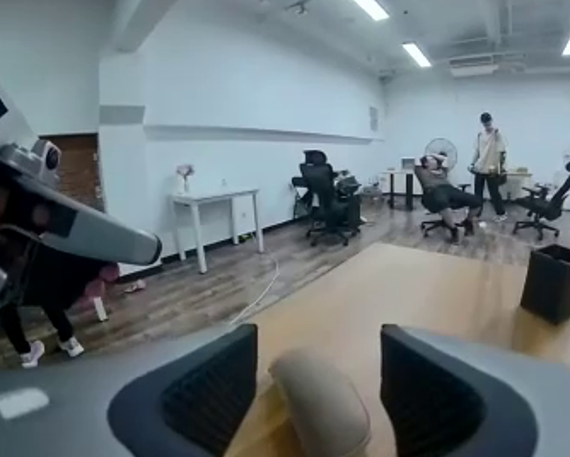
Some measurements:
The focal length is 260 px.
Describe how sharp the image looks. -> somewhat soft and blurry
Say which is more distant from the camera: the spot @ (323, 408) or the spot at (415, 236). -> The spot at (415, 236).
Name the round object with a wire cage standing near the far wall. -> an electric fan
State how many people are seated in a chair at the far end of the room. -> one
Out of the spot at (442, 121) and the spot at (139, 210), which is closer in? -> The spot at (139, 210).
